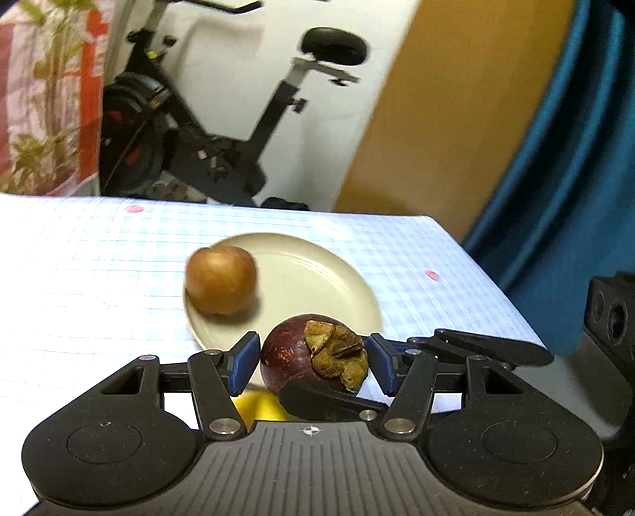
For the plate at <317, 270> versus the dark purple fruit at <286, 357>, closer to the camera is the dark purple fruit.
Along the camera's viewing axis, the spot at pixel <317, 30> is 21.4 inches out.
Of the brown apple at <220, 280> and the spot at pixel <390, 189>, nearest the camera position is the brown apple at <220, 280>.
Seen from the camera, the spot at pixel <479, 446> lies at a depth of 1.9 inches.
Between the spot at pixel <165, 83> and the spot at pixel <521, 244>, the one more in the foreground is the spot at pixel <521, 244>.
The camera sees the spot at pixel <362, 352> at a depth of 5.6 inches.
